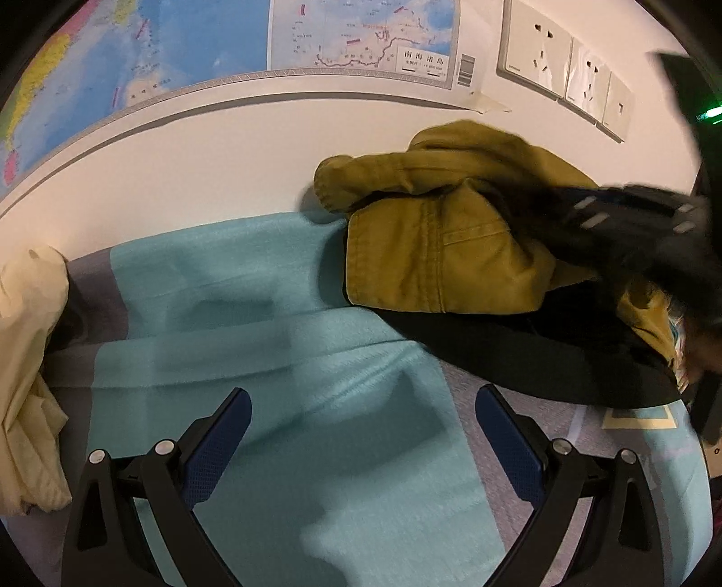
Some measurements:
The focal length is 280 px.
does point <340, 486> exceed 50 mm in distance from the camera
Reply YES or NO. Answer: YES
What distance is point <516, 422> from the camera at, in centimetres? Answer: Approximately 7.8 cm.
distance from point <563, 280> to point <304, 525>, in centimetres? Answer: That's roughly 19.5 cm.
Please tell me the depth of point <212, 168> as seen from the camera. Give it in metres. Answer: Point <212, 168> sits about 0.162 m away.
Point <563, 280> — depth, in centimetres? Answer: The camera is 13.5 cm from point <563, 280>.
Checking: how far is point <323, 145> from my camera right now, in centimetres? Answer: Looks like 17.6 cm.
